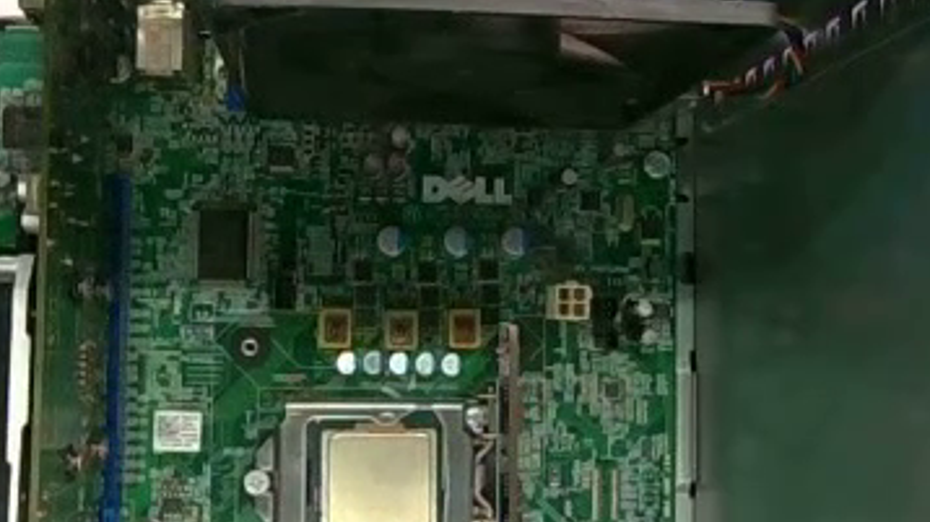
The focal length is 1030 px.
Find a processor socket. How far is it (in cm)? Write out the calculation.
Position in the image: (375, 479)
Opposite edges: (276, 485), (471, 485)
Size in pixels = 471 - 276 = 195 px
Physical size ≈ 5.5 cm
Depth = focal length × physical size / size in pixels = 1030 × 5.5 / 195 = 29.1 cm
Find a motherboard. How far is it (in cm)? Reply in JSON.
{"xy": [211, 411], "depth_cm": 29.1}
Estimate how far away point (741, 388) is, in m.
0.28
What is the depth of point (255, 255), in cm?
29.4
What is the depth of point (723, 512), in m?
0.29
